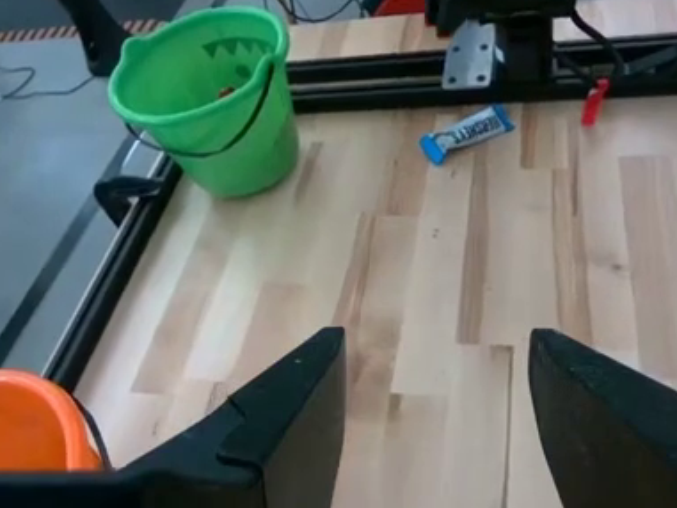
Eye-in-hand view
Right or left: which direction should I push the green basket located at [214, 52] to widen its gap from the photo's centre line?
left
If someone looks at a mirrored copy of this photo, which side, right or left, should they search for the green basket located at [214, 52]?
right
